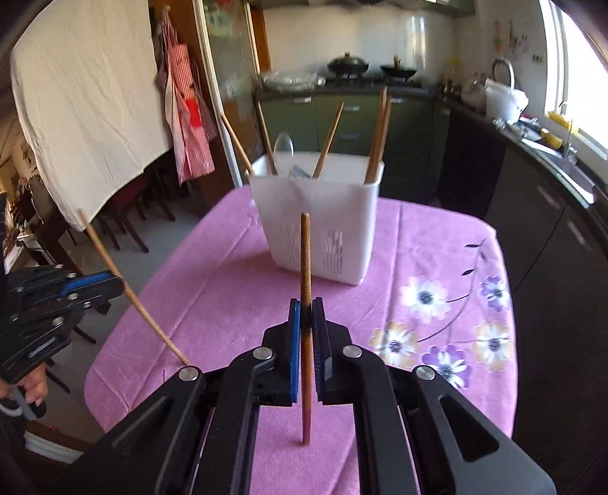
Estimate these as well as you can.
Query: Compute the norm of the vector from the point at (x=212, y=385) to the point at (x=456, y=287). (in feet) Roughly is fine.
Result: 1ft.
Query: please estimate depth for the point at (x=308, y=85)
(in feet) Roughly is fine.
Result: 5ft.
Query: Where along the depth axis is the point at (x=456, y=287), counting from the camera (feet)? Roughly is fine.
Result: 1ft.
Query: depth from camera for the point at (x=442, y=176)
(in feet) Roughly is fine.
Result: 4ft.
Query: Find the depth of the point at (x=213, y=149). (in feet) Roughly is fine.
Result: 4ft.
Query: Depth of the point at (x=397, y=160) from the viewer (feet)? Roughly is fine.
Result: 5ft.
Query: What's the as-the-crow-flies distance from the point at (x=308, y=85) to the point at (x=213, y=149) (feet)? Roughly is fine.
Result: 3ft.
